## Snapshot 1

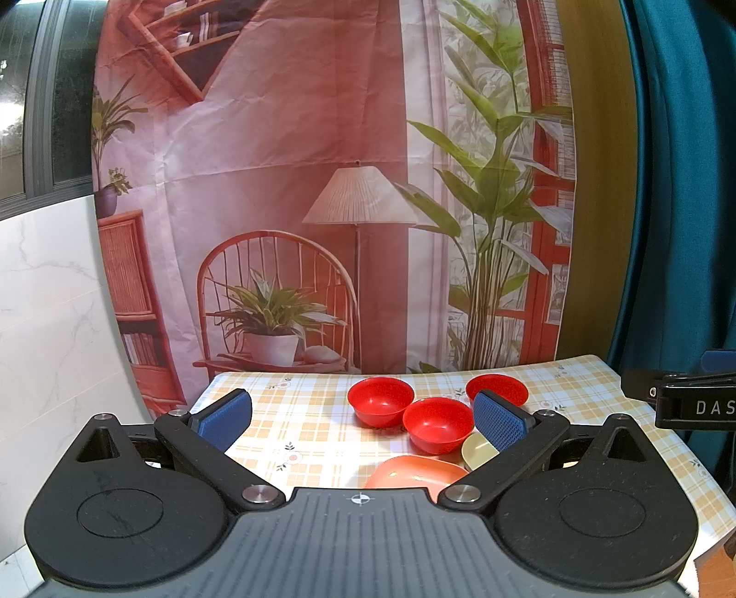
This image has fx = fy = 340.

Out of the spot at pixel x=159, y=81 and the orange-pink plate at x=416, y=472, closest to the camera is the orange-pink plate at x=416, y=472.
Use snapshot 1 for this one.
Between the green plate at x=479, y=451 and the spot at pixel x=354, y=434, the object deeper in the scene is the spot at pixel x=354, y=434.
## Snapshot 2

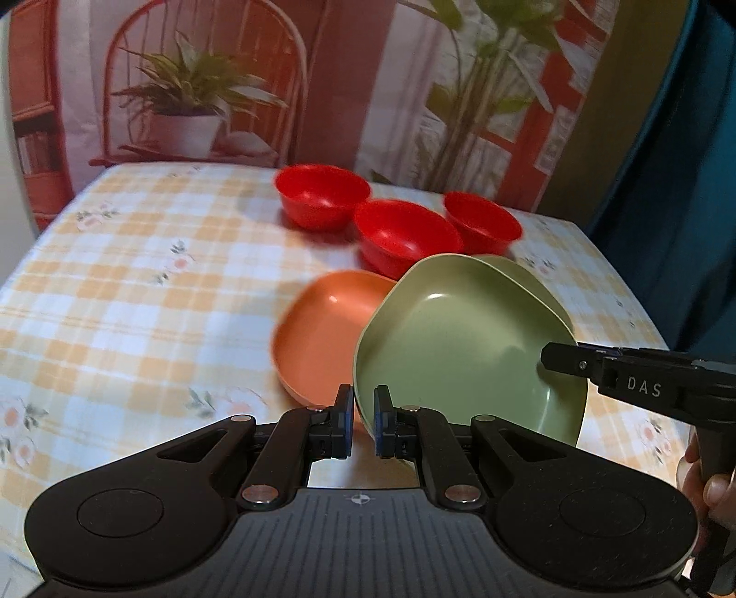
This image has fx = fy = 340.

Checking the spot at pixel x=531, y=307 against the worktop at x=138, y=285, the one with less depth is the spot at pixel x=531, y=307.
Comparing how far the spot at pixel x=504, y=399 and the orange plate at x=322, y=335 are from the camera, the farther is the orange plate at x=322, y=335.
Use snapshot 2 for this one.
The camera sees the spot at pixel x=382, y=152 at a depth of 0.60 m.
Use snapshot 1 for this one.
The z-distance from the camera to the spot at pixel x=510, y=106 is 0.60 m.
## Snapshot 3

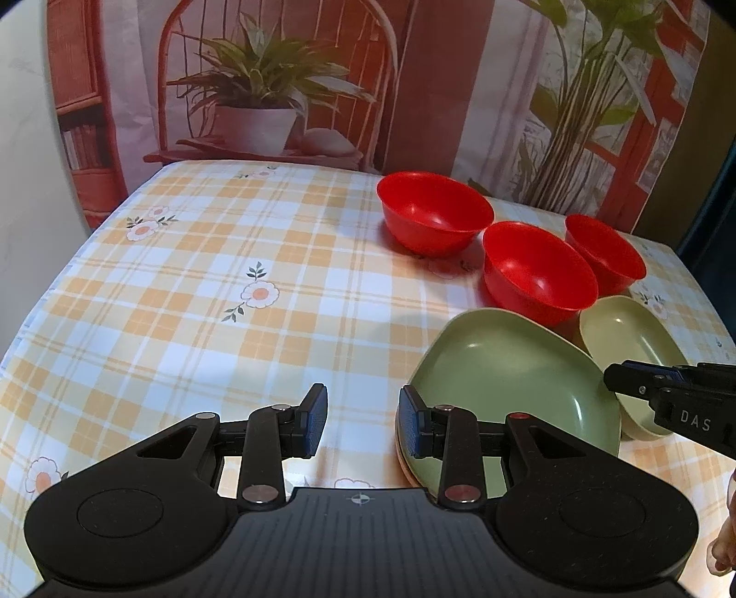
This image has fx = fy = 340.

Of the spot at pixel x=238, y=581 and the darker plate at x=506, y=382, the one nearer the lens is the spot at pixel x=238, y=581.
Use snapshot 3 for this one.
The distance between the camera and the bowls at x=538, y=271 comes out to 0.32 m.
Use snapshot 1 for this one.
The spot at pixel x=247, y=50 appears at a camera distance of 0.59 m.
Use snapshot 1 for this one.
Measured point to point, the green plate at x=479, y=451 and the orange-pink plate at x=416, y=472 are 0.11 m apart.
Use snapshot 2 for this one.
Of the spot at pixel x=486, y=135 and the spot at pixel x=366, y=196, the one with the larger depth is the spot at pixel x=486, y=135.
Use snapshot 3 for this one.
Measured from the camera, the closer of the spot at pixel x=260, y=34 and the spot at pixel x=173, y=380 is the spot at pixel x=173, y=380.
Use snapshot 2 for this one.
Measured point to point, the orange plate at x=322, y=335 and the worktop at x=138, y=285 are 0.20 m apart.
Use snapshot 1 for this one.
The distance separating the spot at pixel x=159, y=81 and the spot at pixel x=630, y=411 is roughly 1.34 m.
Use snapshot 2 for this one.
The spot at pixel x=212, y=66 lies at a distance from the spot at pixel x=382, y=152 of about 0.36 m.
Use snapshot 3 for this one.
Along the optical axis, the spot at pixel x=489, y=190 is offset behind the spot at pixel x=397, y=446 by 0.35 m.
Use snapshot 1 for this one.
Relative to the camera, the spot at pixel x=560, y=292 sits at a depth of 0.75 m.
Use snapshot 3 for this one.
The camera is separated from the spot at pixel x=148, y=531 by 0.04 m.
